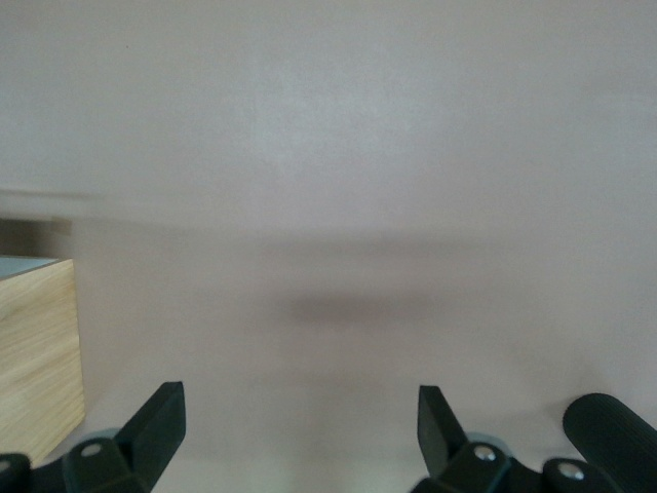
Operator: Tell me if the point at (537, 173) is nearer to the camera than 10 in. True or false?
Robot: false
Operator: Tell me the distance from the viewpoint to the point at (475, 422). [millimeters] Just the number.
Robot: 602
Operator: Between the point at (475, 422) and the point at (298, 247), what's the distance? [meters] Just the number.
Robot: 0.381
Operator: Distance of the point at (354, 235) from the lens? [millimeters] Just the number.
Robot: 549
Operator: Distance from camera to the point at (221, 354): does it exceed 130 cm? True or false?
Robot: false
